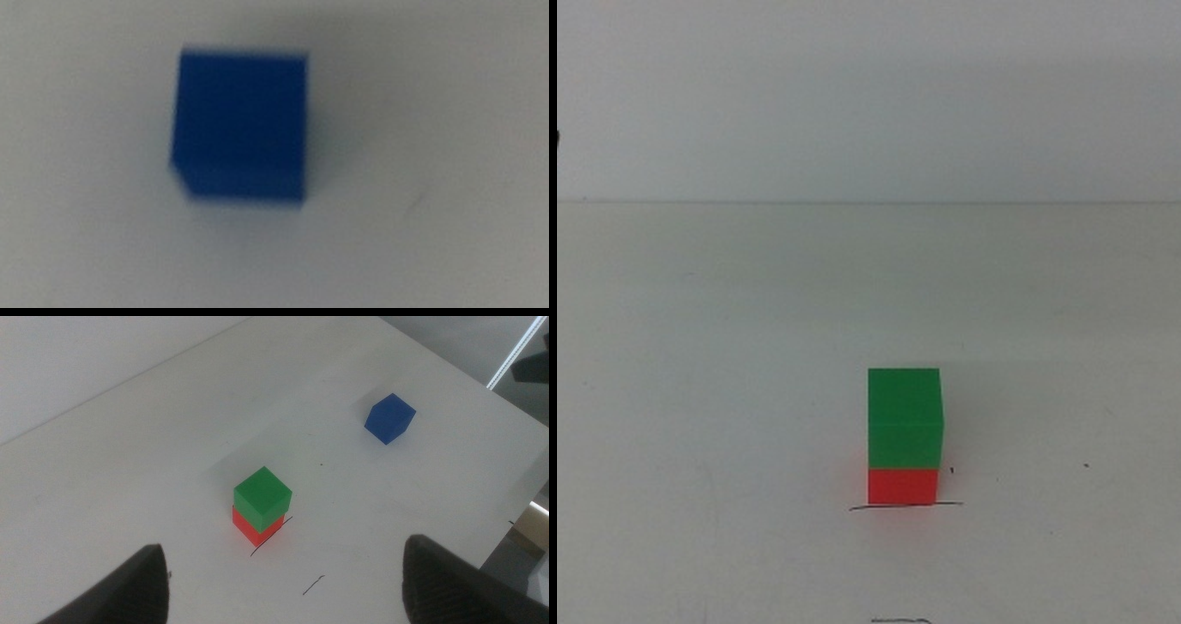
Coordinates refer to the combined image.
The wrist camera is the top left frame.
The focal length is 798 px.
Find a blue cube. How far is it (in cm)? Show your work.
Position in the image: (241, 126)
Endpoints: (236, 199), (242, 51)
Size in pixels = sqrt((242 - 236)^2 + (199 - 51)^2) = 148 px
True size ≈ 6.0 cm
Distance from the camera = focal length * true size / size in pixels = 798 * 6.0 / 148 = 32.4 cm
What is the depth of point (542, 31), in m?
0.368
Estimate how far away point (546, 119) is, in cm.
35.3
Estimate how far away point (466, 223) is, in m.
0.337
